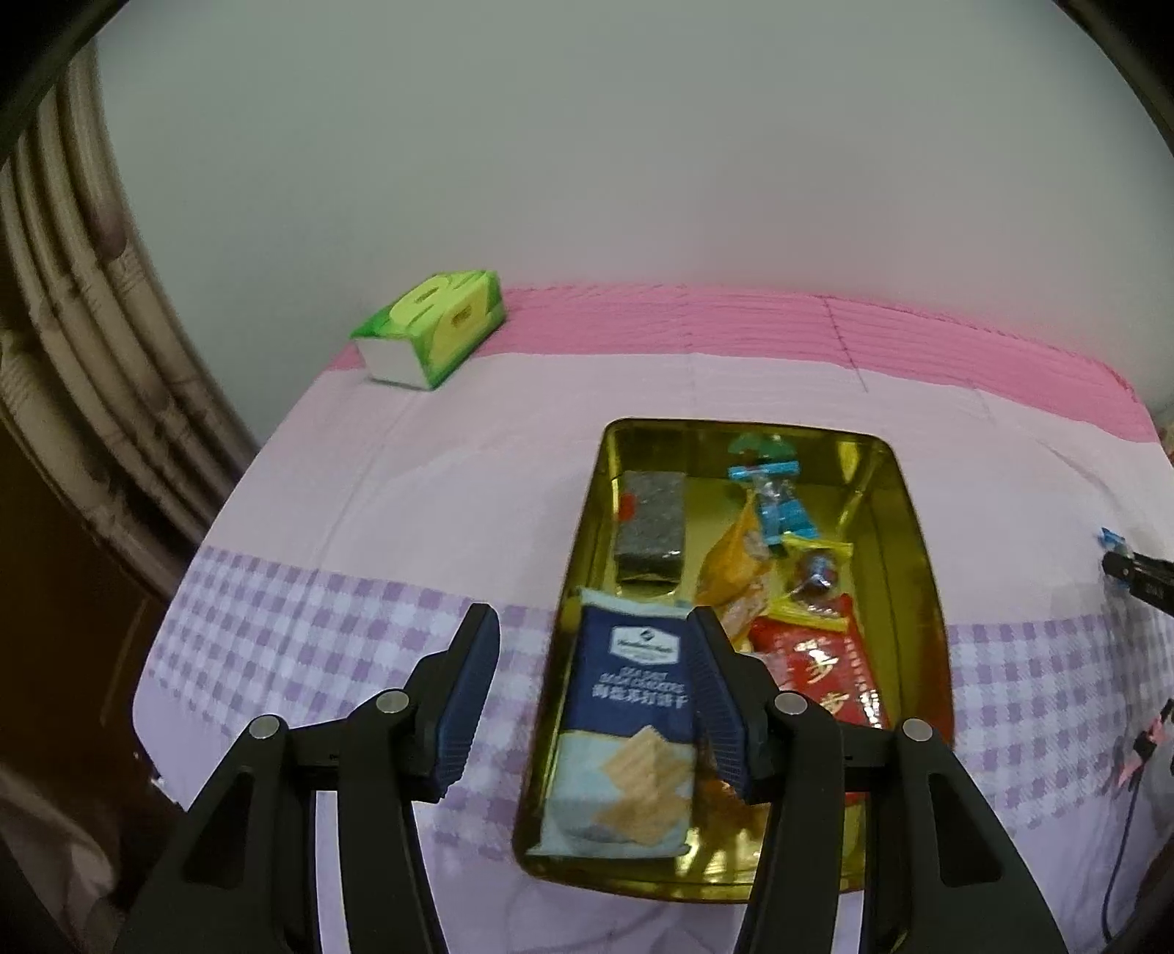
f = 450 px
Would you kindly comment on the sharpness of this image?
The image is somewhat soft and grainy, so the small print is hard to read.

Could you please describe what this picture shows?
A black two-fingered gripper is held over a table covered with a pink, white and purple checked cloth, on which there is a shiny container of wrapped items.

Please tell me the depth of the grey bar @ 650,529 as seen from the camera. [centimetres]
Approximately 23.7 cm.

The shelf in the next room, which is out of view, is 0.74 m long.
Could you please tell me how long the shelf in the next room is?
The shelf in the next room is 0.74 m long.

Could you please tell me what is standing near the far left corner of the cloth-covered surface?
It is a green and yellow pack that looks like a pack of tissues.

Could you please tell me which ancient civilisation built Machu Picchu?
The Inca civilisation.

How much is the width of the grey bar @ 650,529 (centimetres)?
Approximately 3.6 cm.

